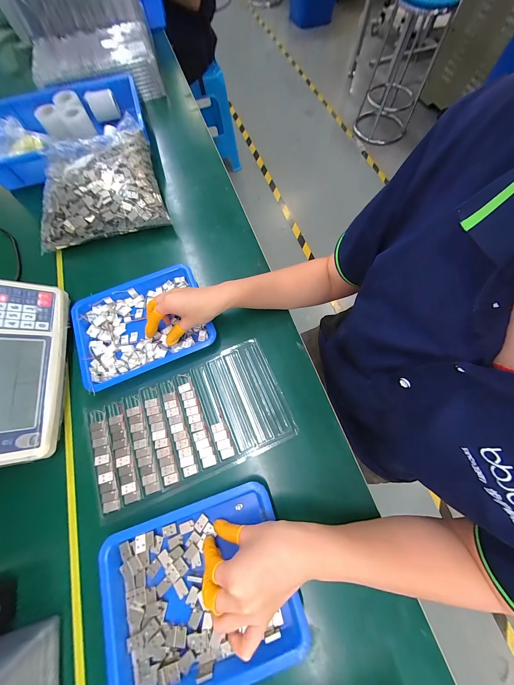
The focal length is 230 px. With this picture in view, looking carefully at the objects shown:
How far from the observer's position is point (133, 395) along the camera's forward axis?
362 millimetres

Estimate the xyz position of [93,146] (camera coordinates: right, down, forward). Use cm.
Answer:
(-32.6, -39.1, 45.7)

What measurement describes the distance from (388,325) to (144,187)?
1.637 feet

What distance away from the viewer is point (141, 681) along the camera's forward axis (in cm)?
25.0

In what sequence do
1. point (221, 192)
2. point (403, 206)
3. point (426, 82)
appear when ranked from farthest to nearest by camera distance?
point (426, 82)
point (221, 192)
point (403, 206)

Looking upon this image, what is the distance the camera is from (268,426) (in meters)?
0.343

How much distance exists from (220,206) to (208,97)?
1402mm

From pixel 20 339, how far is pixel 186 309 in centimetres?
25.4

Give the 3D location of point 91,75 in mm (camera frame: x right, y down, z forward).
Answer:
(-395, -639, 547)

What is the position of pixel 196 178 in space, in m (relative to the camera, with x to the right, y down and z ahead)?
(-0.143, -0.387, 0.539)

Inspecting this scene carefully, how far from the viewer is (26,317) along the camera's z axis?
35.7 cm

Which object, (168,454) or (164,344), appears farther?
(164,344)

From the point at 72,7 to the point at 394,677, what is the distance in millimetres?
1411

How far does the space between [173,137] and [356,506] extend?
0.957m

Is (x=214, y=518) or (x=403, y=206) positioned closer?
(x=403, y=206)

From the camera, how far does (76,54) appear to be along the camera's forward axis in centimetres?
59.2

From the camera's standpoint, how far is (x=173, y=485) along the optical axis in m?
0.317

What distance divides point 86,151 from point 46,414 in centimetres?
50.9

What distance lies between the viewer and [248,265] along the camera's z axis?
1.505 ft

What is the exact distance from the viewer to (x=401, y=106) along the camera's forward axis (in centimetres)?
173.7

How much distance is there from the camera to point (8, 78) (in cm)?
82.0

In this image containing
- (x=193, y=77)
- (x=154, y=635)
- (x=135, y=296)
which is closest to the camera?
(x=154, y=635)

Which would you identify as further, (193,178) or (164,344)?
(193,178)
